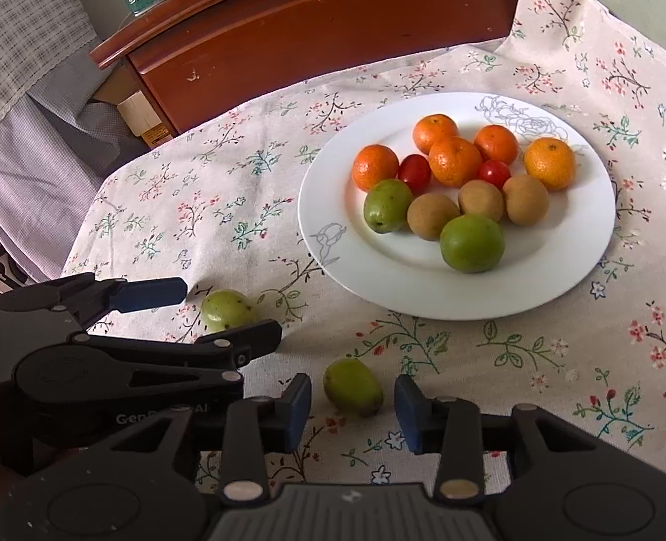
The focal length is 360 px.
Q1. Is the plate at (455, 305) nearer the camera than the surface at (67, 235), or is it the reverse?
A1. The closer one is the plate at (455, 305).

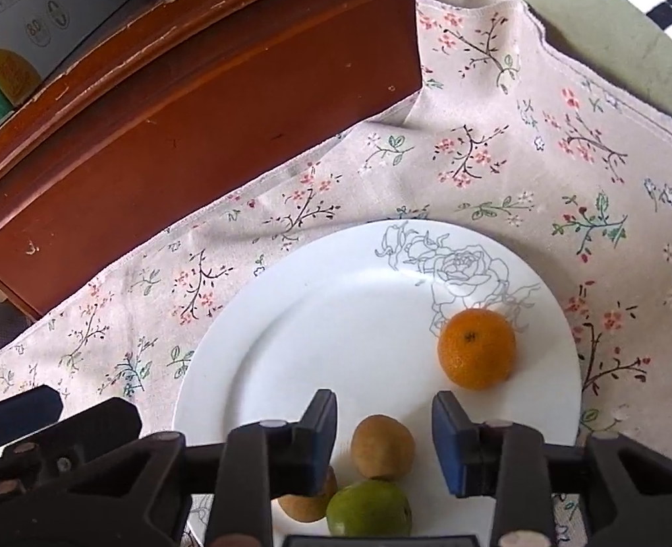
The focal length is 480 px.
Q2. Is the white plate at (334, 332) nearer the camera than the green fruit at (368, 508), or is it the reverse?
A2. The closer one is the green fruit.

